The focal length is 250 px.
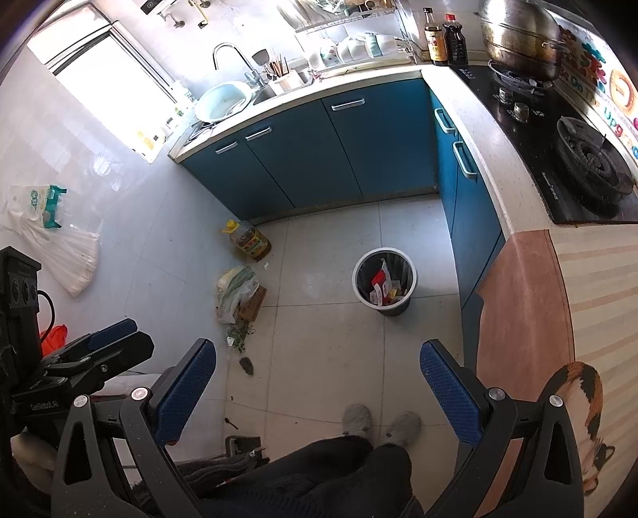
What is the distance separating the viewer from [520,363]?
27.7 centimetres

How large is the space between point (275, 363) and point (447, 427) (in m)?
0.911

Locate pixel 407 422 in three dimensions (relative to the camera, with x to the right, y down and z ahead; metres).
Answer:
(0.386, 0.647, 0.868)

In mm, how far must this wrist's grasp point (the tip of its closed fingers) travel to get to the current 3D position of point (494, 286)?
462

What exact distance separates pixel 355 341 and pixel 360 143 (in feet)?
3.008

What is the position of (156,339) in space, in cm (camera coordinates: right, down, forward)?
(-77.3, 32.0, 96.5)

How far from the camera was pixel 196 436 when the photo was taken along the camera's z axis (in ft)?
3.361

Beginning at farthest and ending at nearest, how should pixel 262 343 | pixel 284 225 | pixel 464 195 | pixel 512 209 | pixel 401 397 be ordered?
1. pixel 284 225
2. pixel 262 343
3. pixel 401 397
4. pixel 464 195
5. pixel 512 209

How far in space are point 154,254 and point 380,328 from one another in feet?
3.750

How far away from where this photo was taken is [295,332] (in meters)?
1.257

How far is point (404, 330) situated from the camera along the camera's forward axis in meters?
1.046

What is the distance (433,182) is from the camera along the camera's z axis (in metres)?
1.147

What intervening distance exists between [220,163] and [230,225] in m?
0.372

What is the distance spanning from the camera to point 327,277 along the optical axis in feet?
4.272

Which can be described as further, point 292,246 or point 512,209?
point 292,246

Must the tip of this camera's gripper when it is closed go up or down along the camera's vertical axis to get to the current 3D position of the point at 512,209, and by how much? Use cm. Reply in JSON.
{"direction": "up", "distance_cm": 15.1}

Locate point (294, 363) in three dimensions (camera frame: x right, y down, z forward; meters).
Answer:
(-0.119, 0.461, 1.189)

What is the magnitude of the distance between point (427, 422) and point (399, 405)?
6.11 inches

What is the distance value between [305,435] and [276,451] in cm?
20.6

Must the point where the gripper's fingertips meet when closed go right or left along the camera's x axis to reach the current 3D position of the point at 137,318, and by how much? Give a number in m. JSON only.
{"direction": "left", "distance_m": 0.825}

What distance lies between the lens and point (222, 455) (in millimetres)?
1117

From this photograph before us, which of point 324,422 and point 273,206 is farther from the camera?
point 273,206

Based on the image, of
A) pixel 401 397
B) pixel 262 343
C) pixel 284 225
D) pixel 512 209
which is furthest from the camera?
pixel 284 225

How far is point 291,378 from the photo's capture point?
3.828 feet

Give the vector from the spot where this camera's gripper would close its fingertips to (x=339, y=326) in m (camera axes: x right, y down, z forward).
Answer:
(0.100, 0.226, 1.047)

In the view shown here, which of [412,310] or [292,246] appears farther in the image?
[292,246]

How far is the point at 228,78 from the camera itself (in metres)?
1.058
